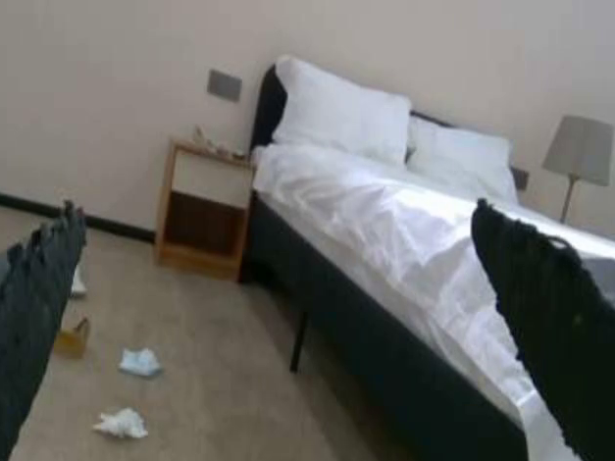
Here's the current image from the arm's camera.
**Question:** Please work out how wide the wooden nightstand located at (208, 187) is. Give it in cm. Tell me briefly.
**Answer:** Around 42 cm, I'd say.

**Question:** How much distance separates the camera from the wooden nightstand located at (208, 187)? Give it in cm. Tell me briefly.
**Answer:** Roughly 223 cm from the viewpoint.

